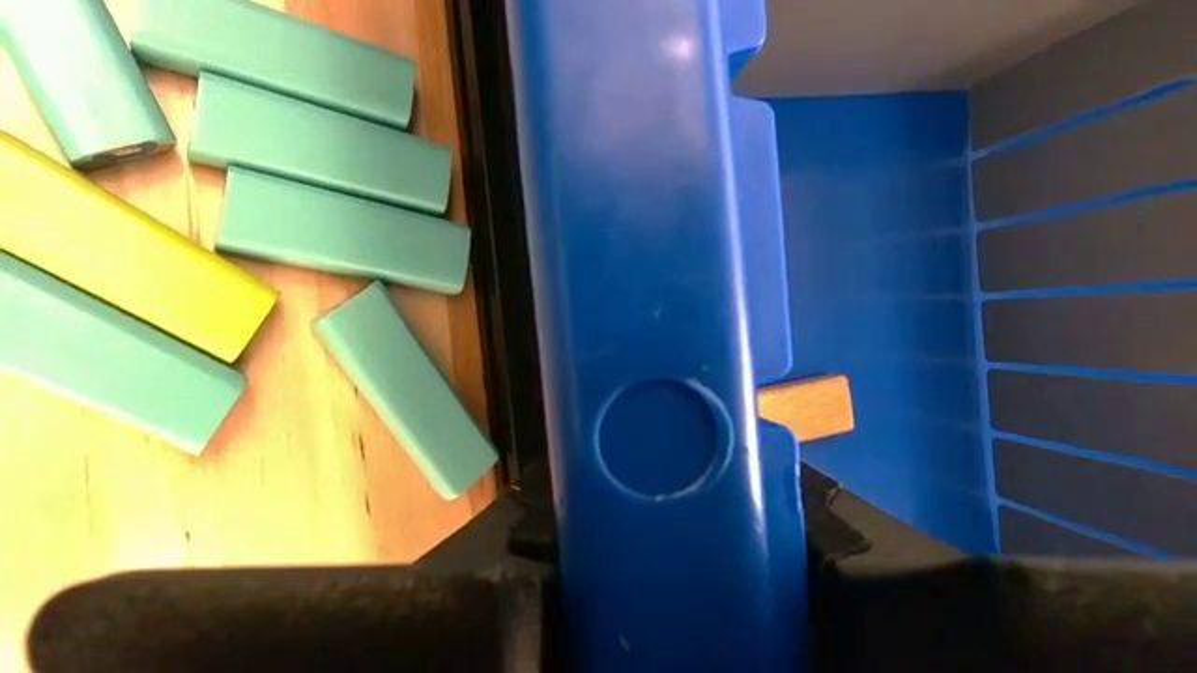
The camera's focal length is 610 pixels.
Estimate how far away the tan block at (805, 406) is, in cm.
25.6
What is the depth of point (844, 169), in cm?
25.8
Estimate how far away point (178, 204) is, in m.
0.164
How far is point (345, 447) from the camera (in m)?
0.184
